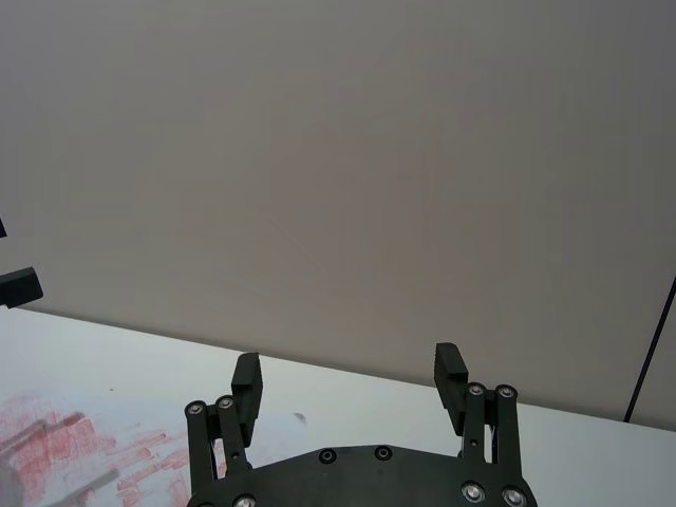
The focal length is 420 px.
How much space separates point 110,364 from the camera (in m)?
0.431

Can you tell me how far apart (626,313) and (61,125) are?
2.022 feet

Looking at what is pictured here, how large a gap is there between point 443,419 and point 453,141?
26.3 centimetres

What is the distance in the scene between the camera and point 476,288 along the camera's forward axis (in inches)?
16.53

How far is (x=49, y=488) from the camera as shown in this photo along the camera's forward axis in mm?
316

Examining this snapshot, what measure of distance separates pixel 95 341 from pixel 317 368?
0.827 ft

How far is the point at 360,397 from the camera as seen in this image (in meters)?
0.416

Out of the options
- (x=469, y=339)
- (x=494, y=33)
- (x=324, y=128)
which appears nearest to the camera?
(x=494, y=33)

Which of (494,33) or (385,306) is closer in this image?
(494,33)

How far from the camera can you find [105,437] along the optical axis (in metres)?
0.355

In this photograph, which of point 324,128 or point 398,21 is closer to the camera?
point 398,21

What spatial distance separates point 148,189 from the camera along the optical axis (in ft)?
1.490

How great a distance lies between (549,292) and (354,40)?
301 millimetres

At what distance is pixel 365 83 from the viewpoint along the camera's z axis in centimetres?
37.3

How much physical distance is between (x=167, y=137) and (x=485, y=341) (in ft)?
1.297

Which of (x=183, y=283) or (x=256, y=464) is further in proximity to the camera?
(x=183, y=283)

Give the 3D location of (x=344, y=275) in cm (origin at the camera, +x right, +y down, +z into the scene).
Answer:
(0.5, 2.3, 44.2)

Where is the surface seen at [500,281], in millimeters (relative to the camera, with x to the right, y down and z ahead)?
(159, 28, 413)

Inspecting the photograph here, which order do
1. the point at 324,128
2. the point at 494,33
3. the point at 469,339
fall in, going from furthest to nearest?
the point at 469,339
the point at 324,128
the point at 494,33

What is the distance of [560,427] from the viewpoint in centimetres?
39.8

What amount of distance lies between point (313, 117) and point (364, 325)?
0.224 metres

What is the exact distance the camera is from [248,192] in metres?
0.431

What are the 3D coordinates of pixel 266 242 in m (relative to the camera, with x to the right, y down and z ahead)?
(-0.079, -0.012, 0.447)
